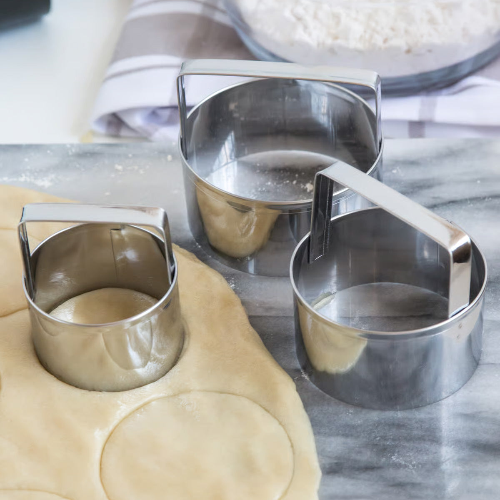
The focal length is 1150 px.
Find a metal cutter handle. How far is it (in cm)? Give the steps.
Pixel: (277, 74)
Edge pixels: (177, 77), (379, 83)
Apparent size = sqrt((379 - 177)^2 + (83 - 77)^2) = 202 px
Real size: about 8.6 cm
Depth = focal length * real size / apparent size = 1150 * 8.6 / 202 = 49.0 cm
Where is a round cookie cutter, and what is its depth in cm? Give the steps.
Pixel: (386, 298)
Edge pixels: (344, 164), (418, 404)
Apparent size = sqrt((418 - 344)^2 + (404 - 164)^2) = 251 px
Real size: about 9.8 cm
Depth = focal length * real size / apparent size = 1150 * 9.8 / 251 = 44.9 cm
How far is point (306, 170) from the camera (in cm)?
55.3
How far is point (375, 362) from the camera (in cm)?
42.5
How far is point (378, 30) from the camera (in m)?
0.60
